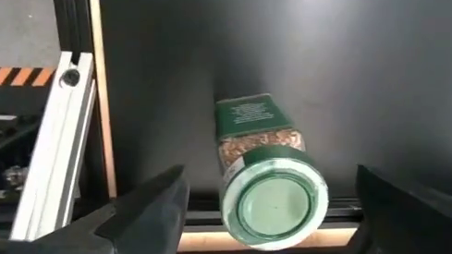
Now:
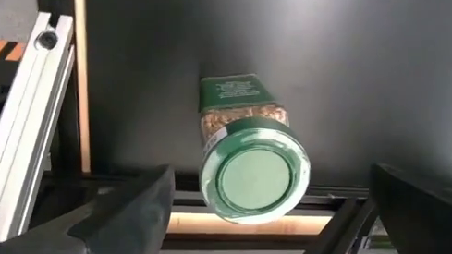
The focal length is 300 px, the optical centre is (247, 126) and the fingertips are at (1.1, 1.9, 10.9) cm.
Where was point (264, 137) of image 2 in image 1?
[280, 166]
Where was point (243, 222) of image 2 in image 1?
[266, 248]
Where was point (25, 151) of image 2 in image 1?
[58, 180]
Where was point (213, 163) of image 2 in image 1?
[232, 194]
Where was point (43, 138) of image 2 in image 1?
[73, 167]
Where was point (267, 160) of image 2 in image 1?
[285, 187]
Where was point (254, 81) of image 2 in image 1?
[268, 102]
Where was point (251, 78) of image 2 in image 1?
[265, 99]
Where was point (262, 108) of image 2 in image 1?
[278, 133]
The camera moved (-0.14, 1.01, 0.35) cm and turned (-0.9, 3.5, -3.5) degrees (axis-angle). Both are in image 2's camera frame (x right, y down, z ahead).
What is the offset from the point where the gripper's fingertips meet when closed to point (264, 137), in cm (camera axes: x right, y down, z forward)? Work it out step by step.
Same point in image 1: (280, 166)
Lens distortion: small
Corrected for the turn = (280, 166) rotated by (0.9, -3.5, 3.5) degrees = (259, 162)
Shift in y = 162 - 137 = 25 px
Pixels from centre = 162 - 126 = 36 px
Depth = (focal length * move down - pixels from centre * move ahead) / shift = (300 * 1.01 - 36 * 0.35) / 25 = (303 - 12.6) / 25 = 290.4 / 25 = 11.6 cm
Right of the camera = (x - centre x) * depth / focal length = (264 - 247) * 11.6 / 300 = 0.7 cm
Down from the camera = (y - centre y) * depth / focal length = (137 - 126) * 11.6 / 300 = 0.4 cm
From the fingertips = (right, down, depth) - fingertips = (0.7, 0.4, 11.6) - (1.1, 1.9, 10.9) = (-0.4, -1.5, 0.7) cm
If I closed now, would that point be between the fingertips? maybe
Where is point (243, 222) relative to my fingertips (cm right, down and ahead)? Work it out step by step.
Same point in image 1: (266, 248)
Lens distortion: small
Corrected for the turn = (266, 248) rotated by (0.9, -3.5, 3.5) degrees = (240, 243)
Shift in y = 243 - 222 = 21 px
Pixels from centre = 243 - 126 = 117 px
Depth = (focal length * move down - pixels from centre * move ahead) / shift = (300 * 1.01 - 117 * 0.35) / 21 = (303 - 40.95) / 21 = 262.05 / 21 = 12.5 cm
Right of the camera = (x - centre x) * depth / focal length = (243 - 247) * 12.5 / 300 = -0.2 cm
Down from the camera = (y - centre y) * depth / focal length = (222 - 126) * 12.5 / 300 = 4.0 cm
From the fingertips = (right, down, depth) - fingertips = (-0.2, 4.0, 12.5) - (1.1, 1.9, 10.9) = (-1.3, 2.1, 1.6) cm
If I closed now, would that point be between the fingertips? no
